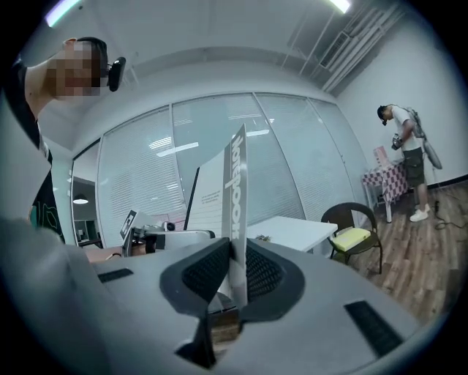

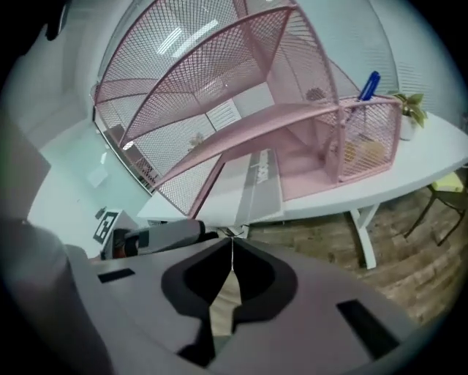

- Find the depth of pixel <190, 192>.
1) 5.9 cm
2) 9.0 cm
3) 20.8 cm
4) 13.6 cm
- 3)
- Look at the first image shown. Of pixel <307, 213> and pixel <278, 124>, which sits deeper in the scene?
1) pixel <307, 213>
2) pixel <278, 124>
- 2)
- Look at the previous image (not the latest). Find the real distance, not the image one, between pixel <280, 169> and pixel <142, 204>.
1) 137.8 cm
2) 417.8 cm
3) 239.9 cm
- 1)
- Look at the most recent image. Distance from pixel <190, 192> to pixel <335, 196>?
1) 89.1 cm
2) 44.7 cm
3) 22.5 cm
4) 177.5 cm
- 3)
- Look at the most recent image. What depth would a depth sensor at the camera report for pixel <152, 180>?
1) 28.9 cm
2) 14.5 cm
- 2)
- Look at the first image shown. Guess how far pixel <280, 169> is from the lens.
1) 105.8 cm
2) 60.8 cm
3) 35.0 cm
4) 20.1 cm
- 1)
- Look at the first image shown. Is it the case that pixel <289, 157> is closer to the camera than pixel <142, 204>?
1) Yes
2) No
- 2)
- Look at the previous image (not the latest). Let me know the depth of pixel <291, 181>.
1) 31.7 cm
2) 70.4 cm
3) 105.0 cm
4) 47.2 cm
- 3)
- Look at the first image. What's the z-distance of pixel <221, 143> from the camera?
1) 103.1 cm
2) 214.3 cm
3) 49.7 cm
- 1)
